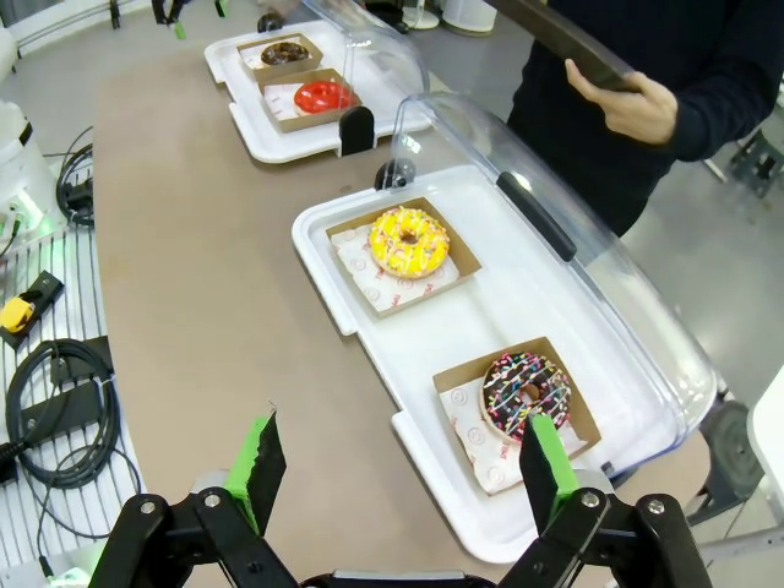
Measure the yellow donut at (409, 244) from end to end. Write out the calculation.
Real size ≈ 9.5 cm
Opposite edges: (380, 215), (435, 270)
Apparent size = sqrt((435 - 380)^2 + (270 - 215)^2) = 78 px
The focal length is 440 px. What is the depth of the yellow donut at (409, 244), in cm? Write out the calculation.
Distance from the camera = focal length * real size / apparent size = 440 * 9.5 / 78 = 53.6 cm
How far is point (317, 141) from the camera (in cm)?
61.4
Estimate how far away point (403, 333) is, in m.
0.48
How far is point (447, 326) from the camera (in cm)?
49.3
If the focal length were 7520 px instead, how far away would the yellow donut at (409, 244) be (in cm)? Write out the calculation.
Distance from the camera = focal length * real size / apparent size = 7520 * 9.5 / 78 = 915.9 cm
